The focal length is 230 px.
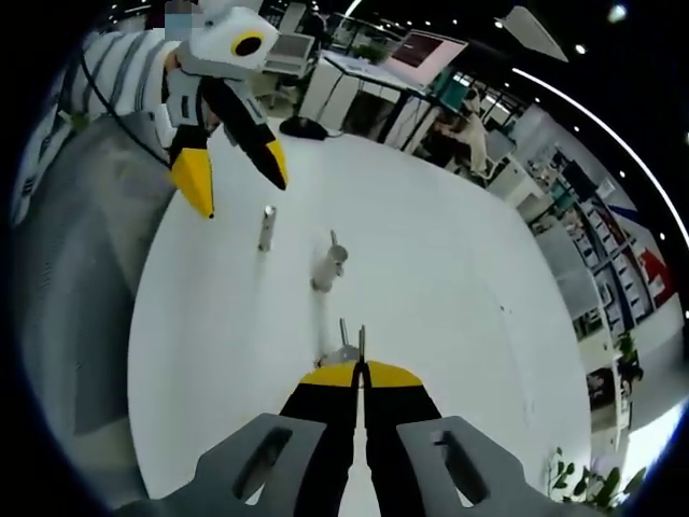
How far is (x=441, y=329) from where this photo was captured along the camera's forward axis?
11.81 inches

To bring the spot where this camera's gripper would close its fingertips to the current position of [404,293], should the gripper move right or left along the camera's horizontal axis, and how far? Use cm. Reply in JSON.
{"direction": "right", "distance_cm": 6.3}

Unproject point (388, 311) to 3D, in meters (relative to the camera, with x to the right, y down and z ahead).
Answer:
(0.040, 0.062, 0.281)

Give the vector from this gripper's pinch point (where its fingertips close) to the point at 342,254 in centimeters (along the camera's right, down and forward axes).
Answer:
(-1.6, -6.9, 9.1)

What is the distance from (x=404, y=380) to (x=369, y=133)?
2.425 meters

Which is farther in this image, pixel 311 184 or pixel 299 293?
pixel 311 184

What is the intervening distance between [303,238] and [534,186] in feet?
12.243

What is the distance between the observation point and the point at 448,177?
64.8 centimetres

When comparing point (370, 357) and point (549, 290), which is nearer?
point (370, 357)

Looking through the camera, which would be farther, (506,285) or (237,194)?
(506,285)

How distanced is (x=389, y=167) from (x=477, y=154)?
2050 mm

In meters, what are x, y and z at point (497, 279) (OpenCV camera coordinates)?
(0.319, 0.038, 0.441)

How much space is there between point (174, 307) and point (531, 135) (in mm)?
6114

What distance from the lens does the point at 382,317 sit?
27.3 cm

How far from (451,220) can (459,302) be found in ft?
0.732

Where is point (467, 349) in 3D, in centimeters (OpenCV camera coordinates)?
(16.9, 13.1, 29.8)

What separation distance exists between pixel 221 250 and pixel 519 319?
0.566 m

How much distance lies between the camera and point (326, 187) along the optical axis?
0.368 m

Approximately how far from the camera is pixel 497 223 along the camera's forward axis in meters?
0.634

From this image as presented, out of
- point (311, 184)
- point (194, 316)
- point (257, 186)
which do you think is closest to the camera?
point (194, 316)

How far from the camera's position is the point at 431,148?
2.103 metres

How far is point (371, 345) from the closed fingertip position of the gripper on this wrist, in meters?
0.126

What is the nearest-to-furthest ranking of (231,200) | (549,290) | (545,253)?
(231,200) → (549,290) → (545,253)

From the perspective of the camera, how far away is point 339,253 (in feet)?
0.709

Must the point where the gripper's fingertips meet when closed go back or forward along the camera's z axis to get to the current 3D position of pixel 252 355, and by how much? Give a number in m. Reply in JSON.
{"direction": "forward", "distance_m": 0.064}

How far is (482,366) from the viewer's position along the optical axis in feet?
0.953

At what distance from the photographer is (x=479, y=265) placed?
1.426ft
